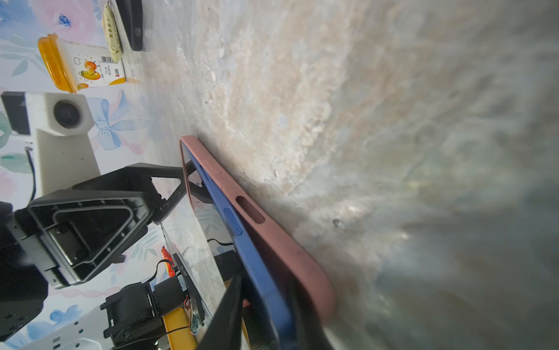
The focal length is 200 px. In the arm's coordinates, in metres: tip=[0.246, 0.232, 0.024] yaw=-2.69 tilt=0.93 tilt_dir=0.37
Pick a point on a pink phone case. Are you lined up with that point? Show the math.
Pink phone case: pixel (282, 252)
Where the gripper would land if it went straight down: (285, 271)
Gap right in the image ≈ 0.007 m
Gap up in the image ≈ 0.023 m
Image right, in the arm's axes = (cos(yaw), sin(yaw)) = (cos(-2.69), sin(-2.69)) = (-0.900, -0.436)
Image up, in the arm's axes = (-sin(yaw), cos(yaw)) = (0.436, -0.900)
Move = gap right * image right + gap up * image up = 0.007 * (-0.900, -0.436) + 0.023 * (0.436, -0.900) = (0.004, -0.024) m
Goal = tip + move = (0.246, 0.232) + (0.004, -0.024) = (0.250, 0.208) m
Distance to move = sqrt(0.004^2 + (-0.024)^2) = 0.024 m
Lined up (within 0.02 m)? 0.024 >= 0.02, so no
